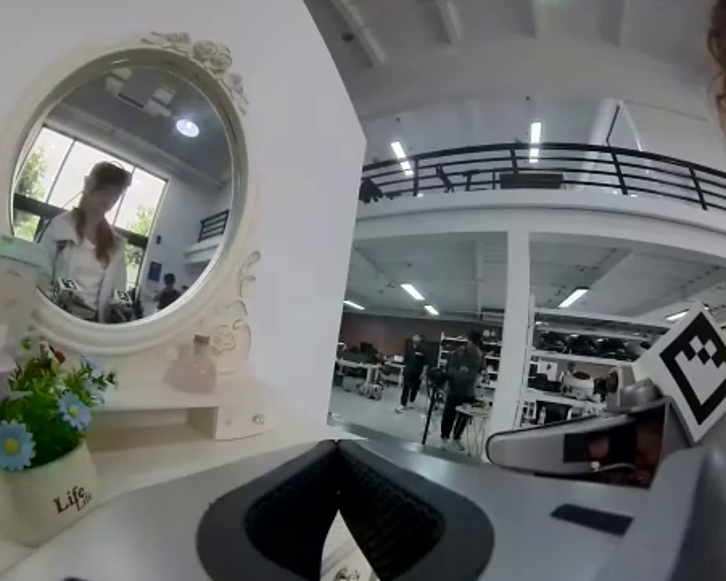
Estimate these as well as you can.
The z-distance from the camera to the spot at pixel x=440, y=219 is 287.0 centimetres.
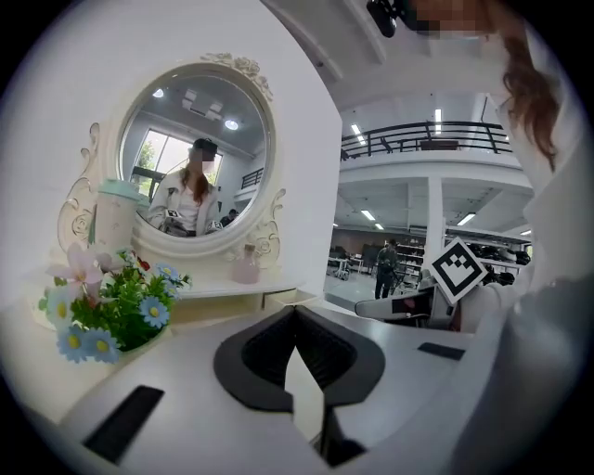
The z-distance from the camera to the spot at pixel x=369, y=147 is 260.5 centimetres.
